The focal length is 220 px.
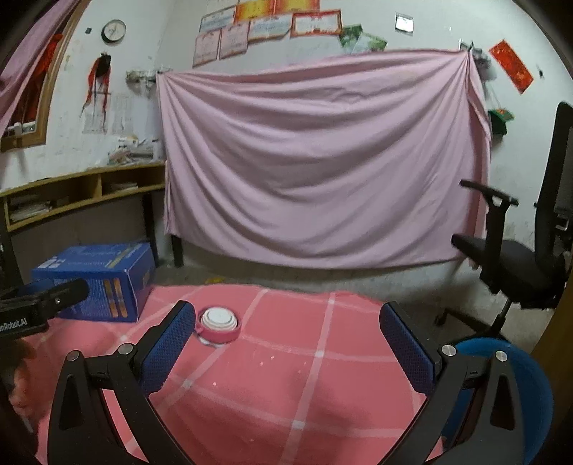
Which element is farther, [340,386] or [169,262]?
[169,262]

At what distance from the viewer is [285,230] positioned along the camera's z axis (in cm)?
104.6

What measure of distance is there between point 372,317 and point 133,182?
1259 mm

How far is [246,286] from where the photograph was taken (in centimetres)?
34.6

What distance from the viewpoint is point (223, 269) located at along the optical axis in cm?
131.2

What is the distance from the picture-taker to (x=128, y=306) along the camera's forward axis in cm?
21.4

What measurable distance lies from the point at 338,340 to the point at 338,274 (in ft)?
2.967

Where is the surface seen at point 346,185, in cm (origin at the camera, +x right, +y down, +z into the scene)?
(27.8, -23.7, 94.0)

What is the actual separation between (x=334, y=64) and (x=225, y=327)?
109.3 centimetres

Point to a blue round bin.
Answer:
[536,393]

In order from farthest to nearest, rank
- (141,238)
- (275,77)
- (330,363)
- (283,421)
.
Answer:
(141,238) → (275,77) → (330,363) → (283,421)

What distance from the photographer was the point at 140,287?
24.9 cm

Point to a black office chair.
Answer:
(519,258)

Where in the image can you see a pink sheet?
(322,161)

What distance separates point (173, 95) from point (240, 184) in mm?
747

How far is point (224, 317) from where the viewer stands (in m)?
0.241

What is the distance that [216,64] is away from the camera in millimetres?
941

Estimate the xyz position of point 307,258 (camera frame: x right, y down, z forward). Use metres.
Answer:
(0.111, 0.098, 1.072)

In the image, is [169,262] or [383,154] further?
[169,262]

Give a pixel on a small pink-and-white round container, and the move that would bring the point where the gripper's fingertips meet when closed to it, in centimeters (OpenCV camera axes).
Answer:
[218, 324], offset (-7.5, 6.0, 9.9)

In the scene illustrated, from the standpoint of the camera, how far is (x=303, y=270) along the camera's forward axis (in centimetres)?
115.8

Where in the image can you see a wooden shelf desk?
[86,193]
